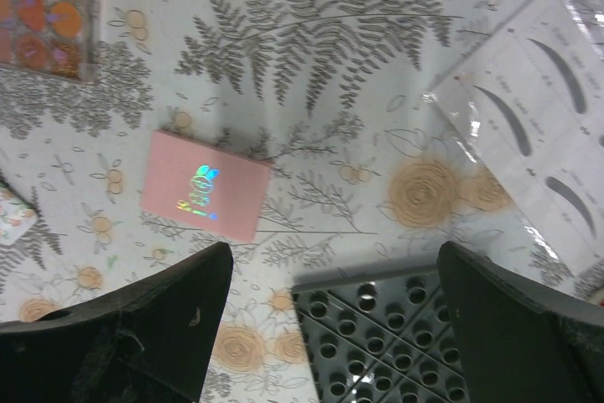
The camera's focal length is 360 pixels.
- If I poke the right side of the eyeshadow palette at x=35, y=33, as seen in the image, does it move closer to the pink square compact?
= no
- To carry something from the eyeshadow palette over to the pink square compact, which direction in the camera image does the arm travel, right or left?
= right
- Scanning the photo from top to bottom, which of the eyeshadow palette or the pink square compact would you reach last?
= the pink square compact
